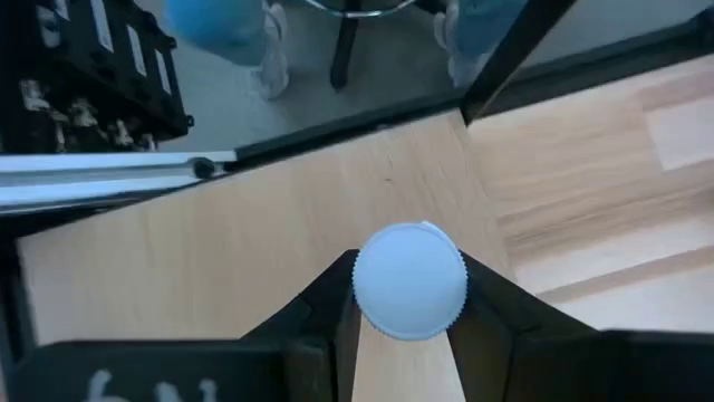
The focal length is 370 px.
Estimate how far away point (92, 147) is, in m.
0.274
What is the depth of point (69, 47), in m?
0.229
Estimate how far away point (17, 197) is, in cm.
13.5
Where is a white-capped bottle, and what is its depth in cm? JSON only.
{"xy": [409, 278], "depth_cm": 8.0}
